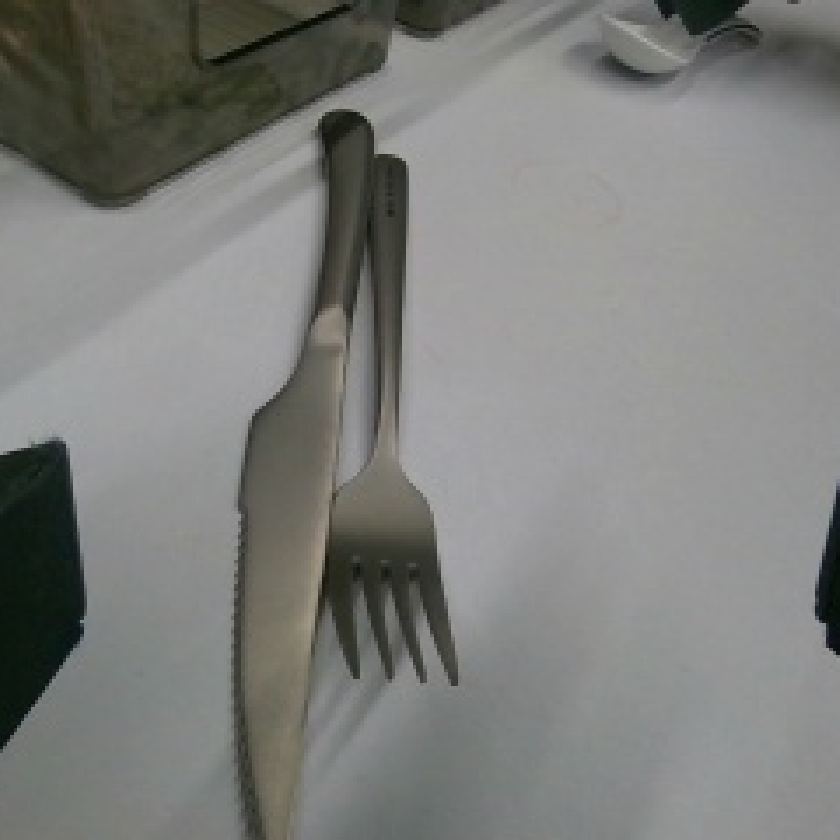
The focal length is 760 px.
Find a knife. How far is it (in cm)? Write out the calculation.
Location: (295, 425)
Edge pixels: (246, 468), (333, 479)
Size in pixels = √((333 - 246)² + (479 - 468)²) = 88 px
Physical size ≈ 1.9 cm
Distance = focal length · physical size / size in pixels = 760 · 1.9 / 88 = 16.4 cm
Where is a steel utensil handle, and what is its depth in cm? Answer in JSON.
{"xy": [348, 134], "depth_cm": 25.8}
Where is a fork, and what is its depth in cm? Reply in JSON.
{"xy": [383, 533], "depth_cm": 16.5}
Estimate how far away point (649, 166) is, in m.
0.294
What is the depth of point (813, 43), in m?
0.412
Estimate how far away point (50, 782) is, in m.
0.126
